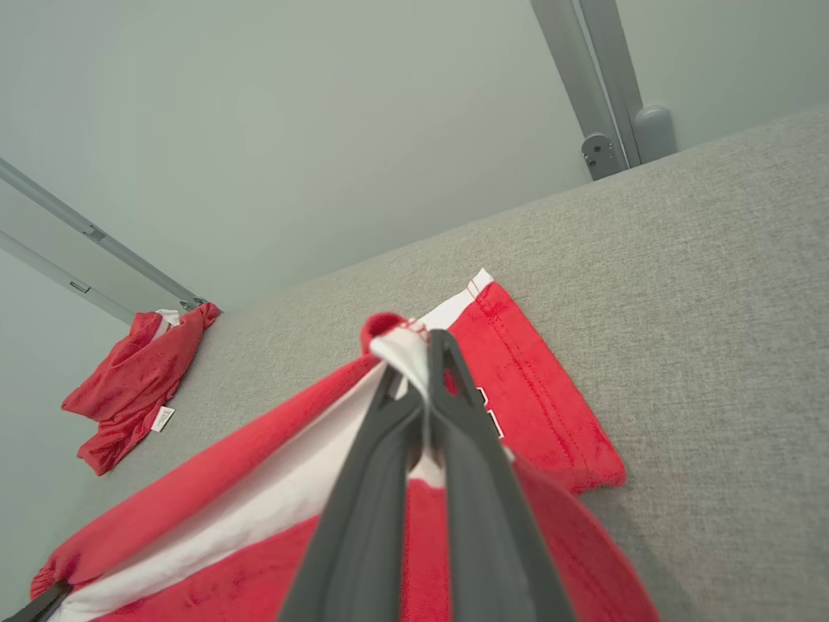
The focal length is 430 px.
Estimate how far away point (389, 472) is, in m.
0.069
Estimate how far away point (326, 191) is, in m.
0.706
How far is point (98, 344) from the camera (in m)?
0.914
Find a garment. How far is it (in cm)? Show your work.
Location: (129, 385)
Edges: (110, 351), (167, 399)
Apparent span = sqrt((167 - 110)^2 + (399 - 351)^2) = 75 px
Actual span: about 7.7 cm
Distance = focal length * actual span / apparent span = 430 * 7.7 / 75 = 44.1 cm
